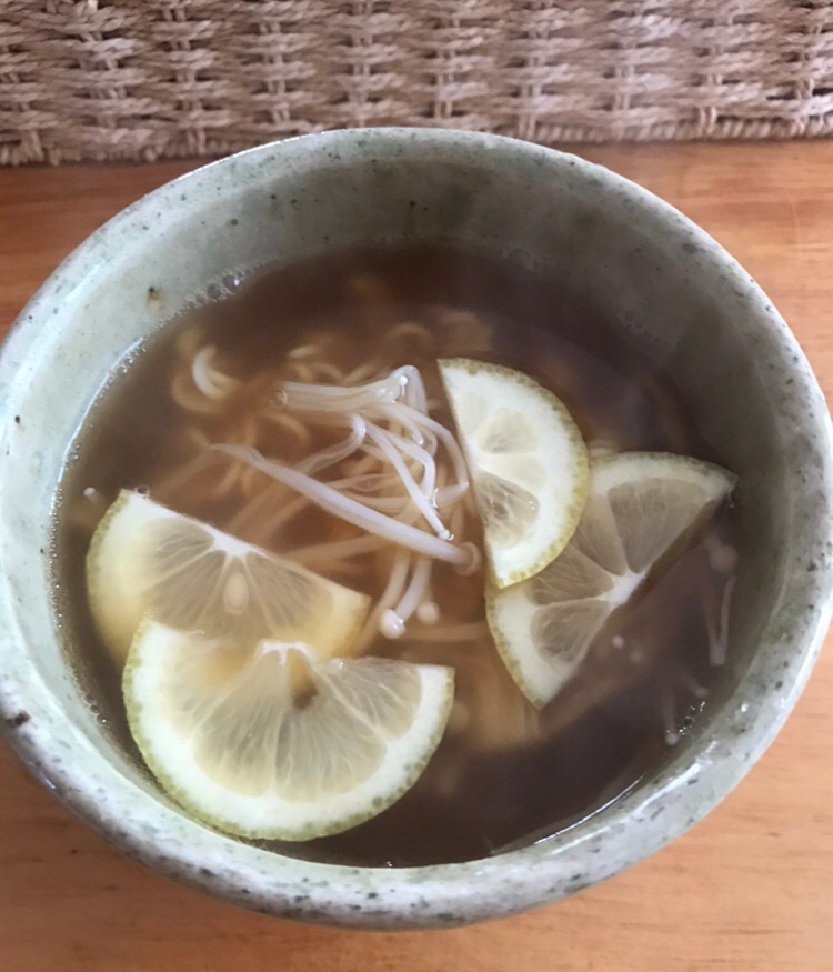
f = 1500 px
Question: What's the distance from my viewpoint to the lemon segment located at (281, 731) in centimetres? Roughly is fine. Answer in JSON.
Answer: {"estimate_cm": 25}

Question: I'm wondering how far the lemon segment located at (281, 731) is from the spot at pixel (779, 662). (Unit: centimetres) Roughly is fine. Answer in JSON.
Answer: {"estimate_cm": 8}

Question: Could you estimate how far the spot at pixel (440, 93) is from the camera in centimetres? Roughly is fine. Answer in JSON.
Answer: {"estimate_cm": 32}

